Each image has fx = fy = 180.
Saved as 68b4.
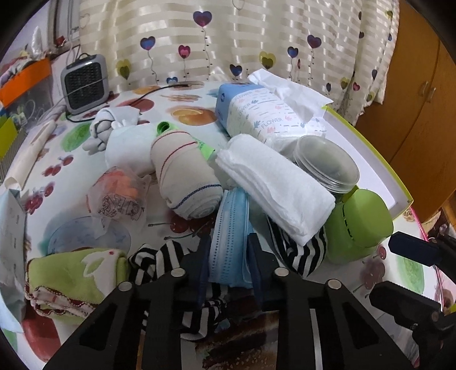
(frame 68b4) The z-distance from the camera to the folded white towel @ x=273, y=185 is 124 mm.
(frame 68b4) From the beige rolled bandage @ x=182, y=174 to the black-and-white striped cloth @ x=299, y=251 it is 107 mm.
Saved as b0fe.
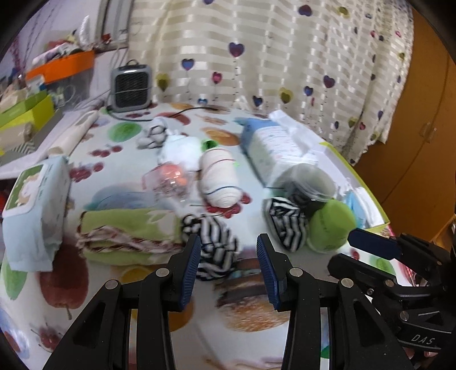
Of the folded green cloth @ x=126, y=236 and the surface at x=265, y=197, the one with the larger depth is the surface at x=265, y=197.
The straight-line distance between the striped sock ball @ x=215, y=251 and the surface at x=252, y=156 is 197 mm.
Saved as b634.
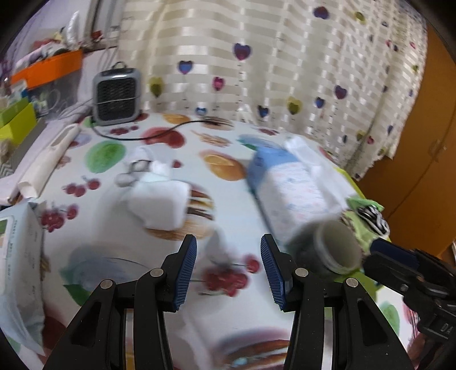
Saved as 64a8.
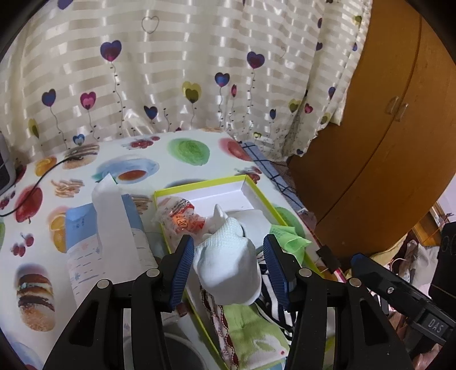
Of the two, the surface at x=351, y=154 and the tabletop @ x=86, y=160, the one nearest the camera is the tabletop @ x=86, y=160.
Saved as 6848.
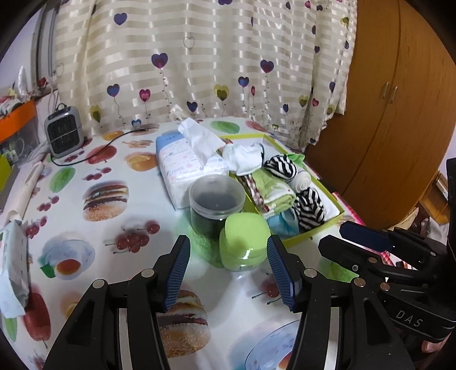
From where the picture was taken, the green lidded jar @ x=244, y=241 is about 165 mm away.
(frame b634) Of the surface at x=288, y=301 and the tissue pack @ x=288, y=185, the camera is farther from the tissue pack @ x=288, y=185.
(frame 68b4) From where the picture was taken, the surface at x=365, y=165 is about 249 mm away.
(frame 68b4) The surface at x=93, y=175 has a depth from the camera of 169 mm.
